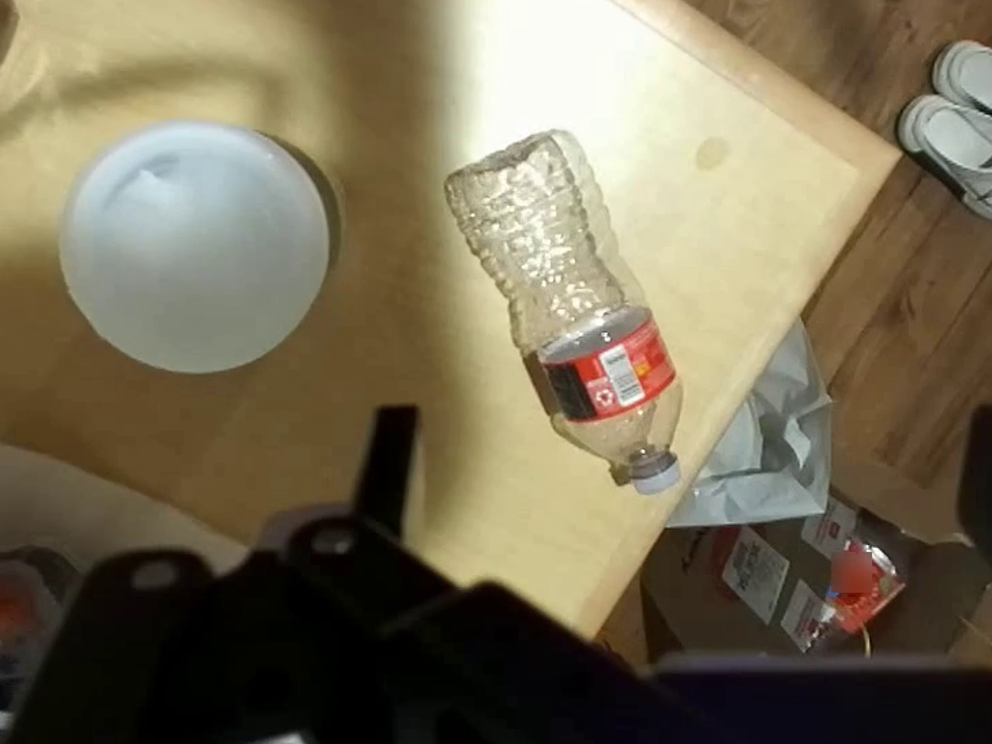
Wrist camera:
Operator: With pixel x increasing to the right, is the white-lidded canister's x-coordinate minus the image centre's x negative or positive? Return JSON.
Robot: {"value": "negative"}
Operator: If something struck the white-lidded canister on its right as seen in the photo, would the white-lidded canister move toward the middle or the edge of the frame? Return JSON.
Robot: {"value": "the edge"}
